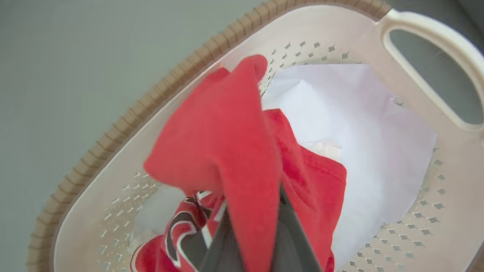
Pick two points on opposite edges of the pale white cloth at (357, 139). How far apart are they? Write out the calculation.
Actual span ≈ 17.5 cm
Edges: (324, 64), (394, 221)
Span in pixels = √((394 - 324)² + (221 - 64)²) = 172 px
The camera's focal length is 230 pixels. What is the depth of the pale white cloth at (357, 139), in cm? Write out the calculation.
Depth = focal length · actual span / span in pixels = 230 · 17.5 / 172 = 23.4 cm
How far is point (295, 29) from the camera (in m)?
0.174
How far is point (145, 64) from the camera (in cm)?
29.4
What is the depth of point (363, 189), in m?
0.244
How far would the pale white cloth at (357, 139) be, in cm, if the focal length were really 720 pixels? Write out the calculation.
Depth = focal length · actual span / span in pixels = 720 · 17.5 / 172 = 73.3 cm
